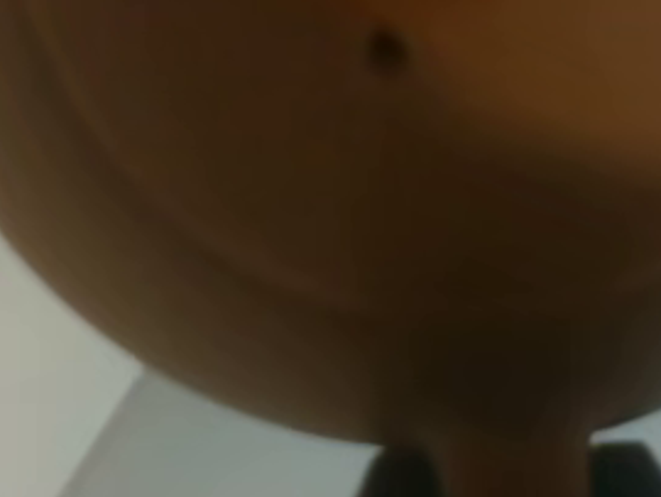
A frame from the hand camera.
In camera coordinates, the point at (x=246, y=456) has a depth of 40.9 centimeters.
In camera coordinates, the point at (x=106, y=363) has a depth of 35.6 centimeters.
In camera coordinates, the point at (x=233, y=478) has a depth of 41.2 centimeters.
In camera coordinates, the point at (x=96, y=346) has a depth of 34.7 centimeters.
In camera coordinates, the point at (x=199, y=417) has a depth of 40.2 centimeters.
